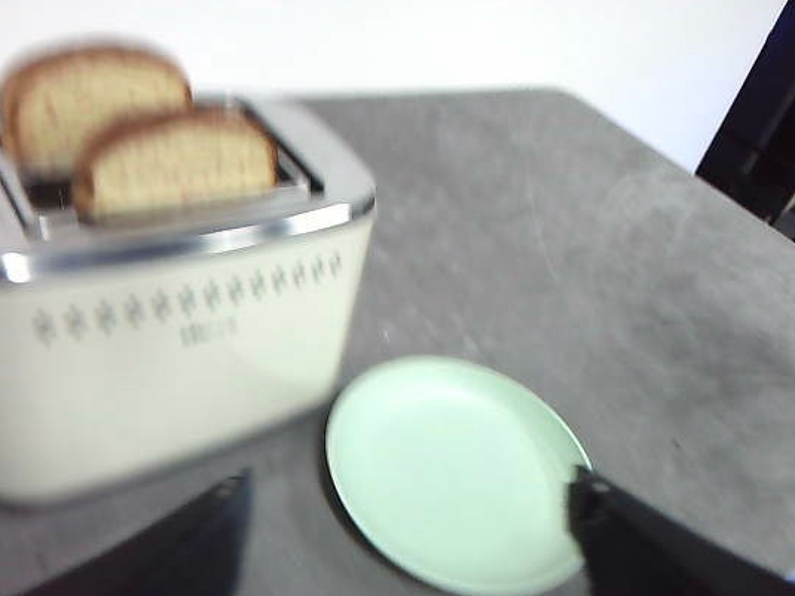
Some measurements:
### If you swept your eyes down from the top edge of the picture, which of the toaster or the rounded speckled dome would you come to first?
the rounded speckled dome

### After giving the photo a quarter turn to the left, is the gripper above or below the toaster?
above

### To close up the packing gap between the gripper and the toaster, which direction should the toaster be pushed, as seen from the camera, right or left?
right

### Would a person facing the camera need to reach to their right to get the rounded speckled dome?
yes

